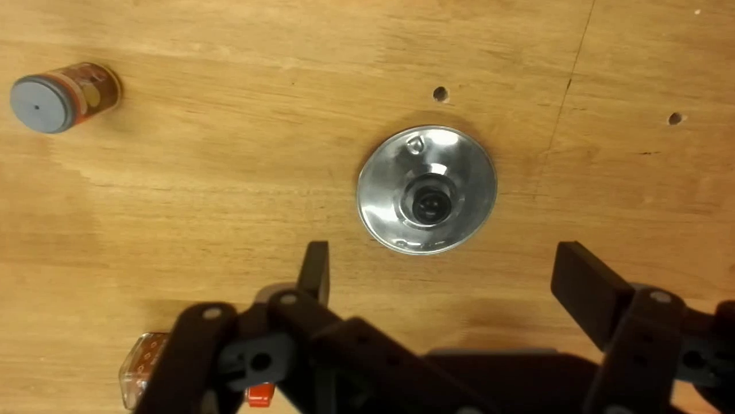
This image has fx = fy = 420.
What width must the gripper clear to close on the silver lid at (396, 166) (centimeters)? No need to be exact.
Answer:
9 cm
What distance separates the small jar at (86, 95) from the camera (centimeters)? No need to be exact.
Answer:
22 cm
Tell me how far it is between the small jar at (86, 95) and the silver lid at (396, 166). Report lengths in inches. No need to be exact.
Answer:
7 in
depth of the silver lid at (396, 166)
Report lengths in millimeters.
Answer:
271 mm
